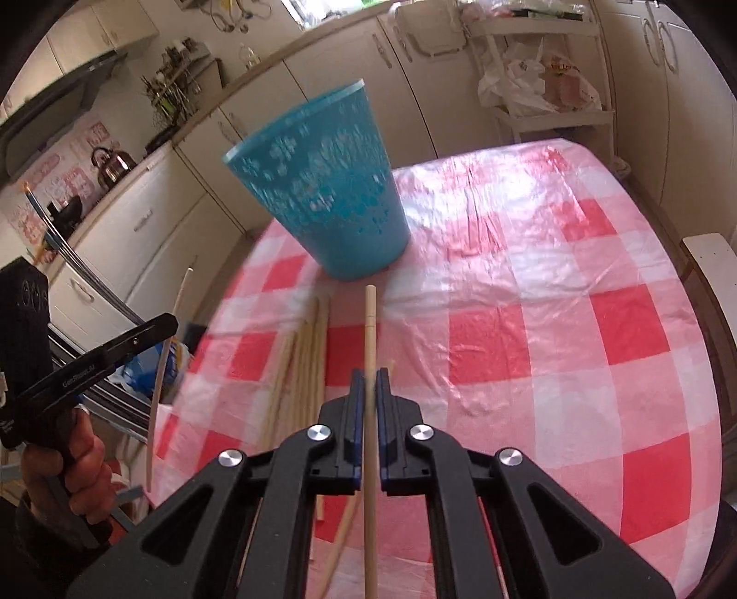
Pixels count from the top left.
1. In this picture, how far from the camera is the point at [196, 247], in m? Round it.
1.18m
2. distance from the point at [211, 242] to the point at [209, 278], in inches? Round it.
7in
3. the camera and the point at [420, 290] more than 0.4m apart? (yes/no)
No
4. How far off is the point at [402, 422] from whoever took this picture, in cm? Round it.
8cm
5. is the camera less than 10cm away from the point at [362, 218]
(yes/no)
No
